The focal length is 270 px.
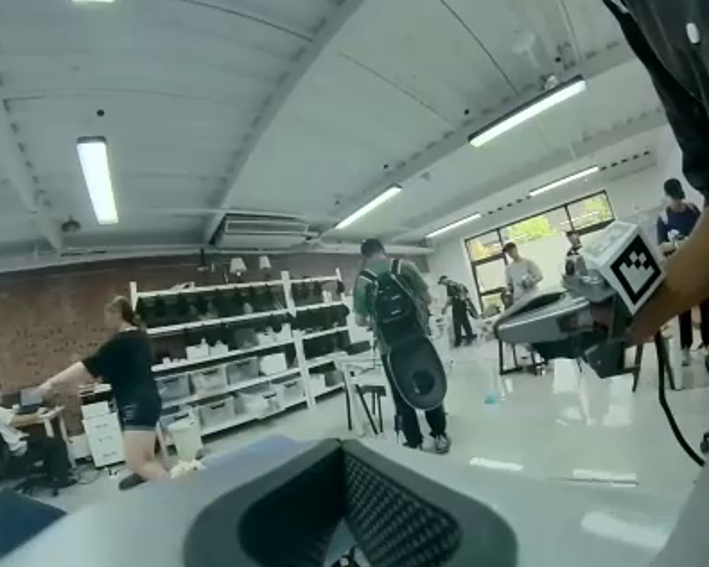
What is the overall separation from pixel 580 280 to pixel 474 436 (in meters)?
2.150

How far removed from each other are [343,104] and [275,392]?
3149 millimetres

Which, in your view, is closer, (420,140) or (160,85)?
(160,85)

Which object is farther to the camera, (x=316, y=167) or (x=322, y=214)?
(x=322, y=214)

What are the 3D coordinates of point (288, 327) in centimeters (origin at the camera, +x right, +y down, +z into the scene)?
(-91.5, 60.5, 360.0)

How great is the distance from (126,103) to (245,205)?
78.77 inches

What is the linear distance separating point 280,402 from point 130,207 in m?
2.971

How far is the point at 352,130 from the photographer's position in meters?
2.445

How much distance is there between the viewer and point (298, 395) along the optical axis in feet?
11.148

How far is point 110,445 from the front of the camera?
1884 millimetres

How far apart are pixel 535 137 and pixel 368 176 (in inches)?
88.23

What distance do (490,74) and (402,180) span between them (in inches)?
62.93

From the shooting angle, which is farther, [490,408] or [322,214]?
[322,214]

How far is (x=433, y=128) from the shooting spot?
262.2cm

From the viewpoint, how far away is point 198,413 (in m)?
2.561

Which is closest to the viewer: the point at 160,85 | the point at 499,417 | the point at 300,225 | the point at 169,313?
the point at 160,85

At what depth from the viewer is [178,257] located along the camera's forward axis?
3.330 meters

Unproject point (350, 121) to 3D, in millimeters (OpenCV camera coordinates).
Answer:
(-18, -1505, 2314)

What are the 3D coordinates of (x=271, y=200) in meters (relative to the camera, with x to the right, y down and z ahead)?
(-1.071, -1.112, 3.387)

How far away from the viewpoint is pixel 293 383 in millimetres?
3417

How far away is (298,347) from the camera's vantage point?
11.854 feet

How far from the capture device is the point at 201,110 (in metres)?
1.703

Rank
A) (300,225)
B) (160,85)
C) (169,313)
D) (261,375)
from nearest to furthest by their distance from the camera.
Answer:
(160,85) → (169,313) → (261,375) → (300,225)
